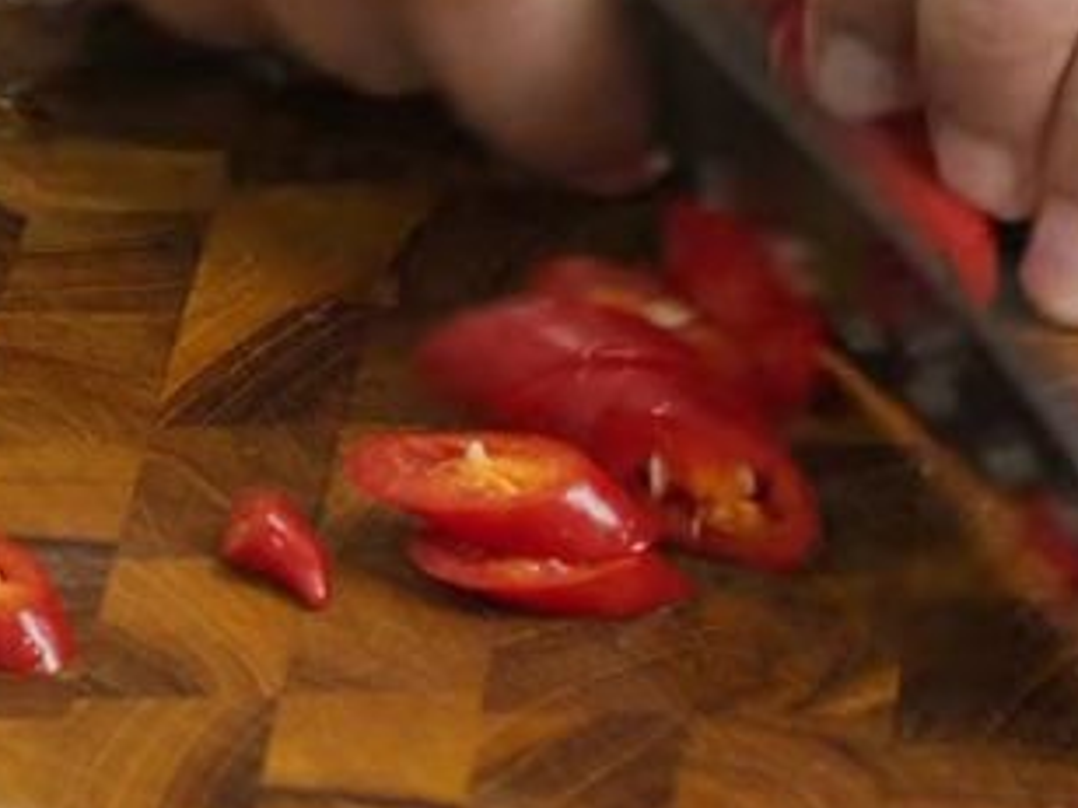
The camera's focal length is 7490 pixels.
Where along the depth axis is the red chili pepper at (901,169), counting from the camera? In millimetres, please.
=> 798 millimetres
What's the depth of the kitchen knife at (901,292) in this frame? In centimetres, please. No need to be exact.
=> 75 centimetres
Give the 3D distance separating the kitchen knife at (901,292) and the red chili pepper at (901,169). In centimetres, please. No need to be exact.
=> 5 centimetres
